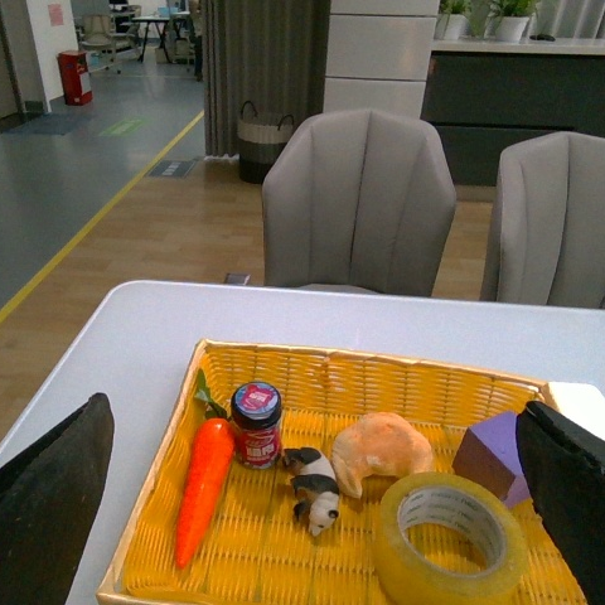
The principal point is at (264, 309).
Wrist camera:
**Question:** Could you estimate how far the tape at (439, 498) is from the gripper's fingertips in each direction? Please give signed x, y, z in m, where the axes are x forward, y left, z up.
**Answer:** (0.329, -0.142, -0.141)

